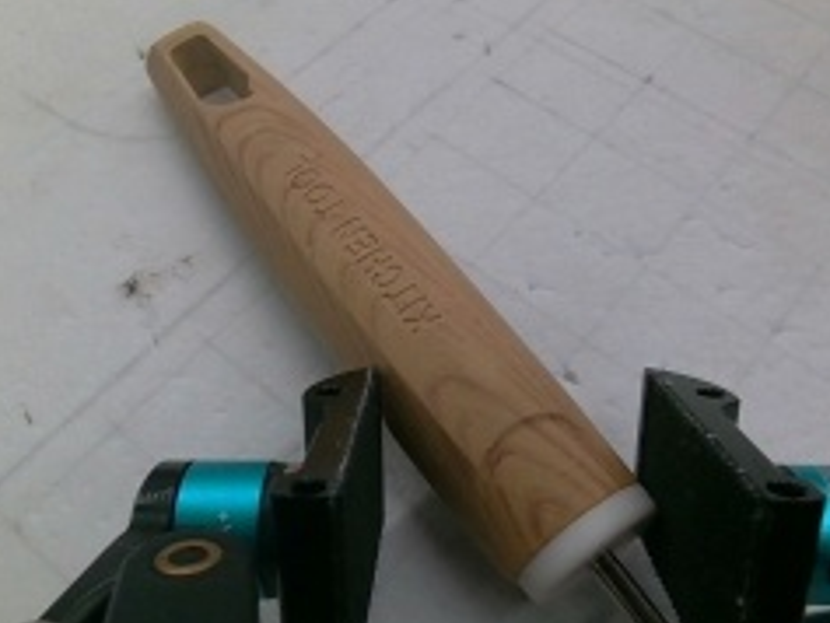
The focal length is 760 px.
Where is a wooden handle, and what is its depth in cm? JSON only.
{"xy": [516, 460], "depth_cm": 9.0}
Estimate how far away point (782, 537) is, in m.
0.067
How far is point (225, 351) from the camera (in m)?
0.124
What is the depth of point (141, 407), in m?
0.119
